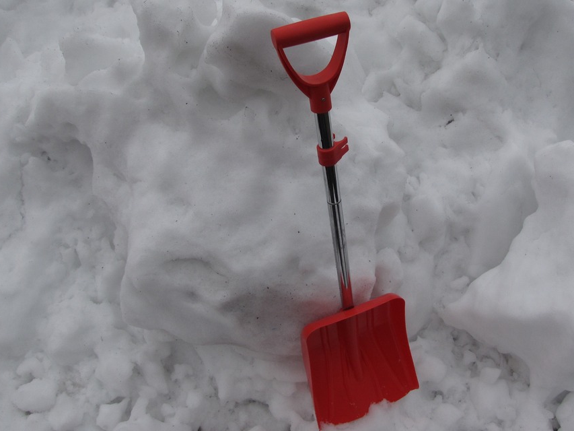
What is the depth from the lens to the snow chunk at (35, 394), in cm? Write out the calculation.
Opposite edges: (13, 396), (56, 396)
Actual span across the line of sight ≈ 12.3 cm
Apparent span = 56 - 13 = 43 px
Focal length ≈ 500 px
Depth = focal length * actual span / apparent span = 500 * 12.3 / 43 = 143.0 cm
